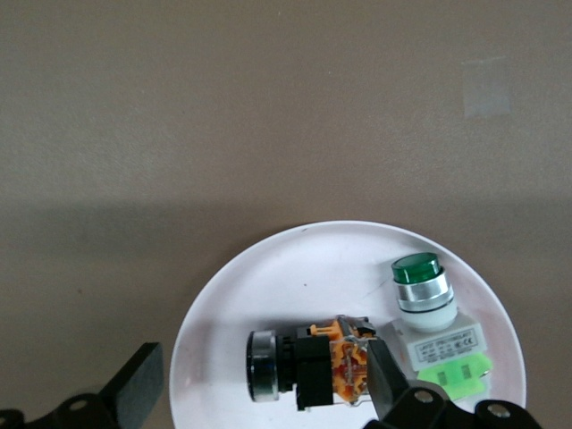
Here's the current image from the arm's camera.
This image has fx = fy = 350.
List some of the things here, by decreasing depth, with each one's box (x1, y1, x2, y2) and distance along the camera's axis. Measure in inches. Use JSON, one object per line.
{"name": "white plate", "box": [170, 221, 526, 429], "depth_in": 7.5}
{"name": "green indicator light", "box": [391, 253, 442, 284], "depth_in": 6.6}

